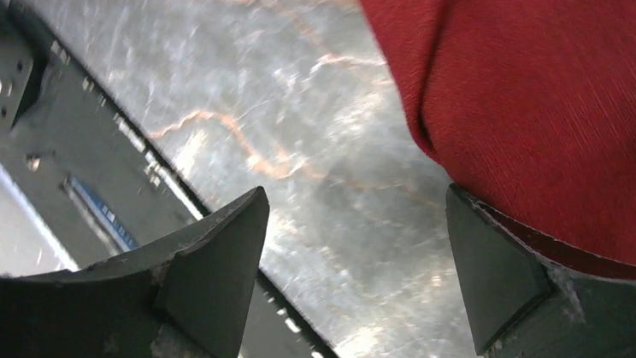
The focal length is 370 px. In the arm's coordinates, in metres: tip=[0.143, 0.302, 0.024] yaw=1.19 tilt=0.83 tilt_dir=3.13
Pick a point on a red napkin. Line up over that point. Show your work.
Red napkin: pixel (552, 45)
Going straight down, the gripper lands at: (372, 186)
Offset right in the image ≈ 0.070 m
Offset up in the image ≈ 0.057 m
Image right, in the arm's axes = (cos(yaw), sin(yaw)) = (cos(1.19), sin(1.19)) = (0.372, 0.928)
Image up, in the arm's axes = (-sin(yaw), cos(yaw)) = (-0.928, 0.372)
Move = offset right × image right + offset up × image up = 0.070 × (0.372, 0.928) + 0.057 × (-0.928, 0.372) = (-0.027, 0.086) m
Goal = tip + move = (0.143, 0.302) + (-0.027, 0.086) = (0.116, 0.388) m
Length of the move = √((-0.027)² + 0.086²) = 0.090 m
Lined up before moving (within 0.02 m)? 0.090 ≥ 0.02, so no
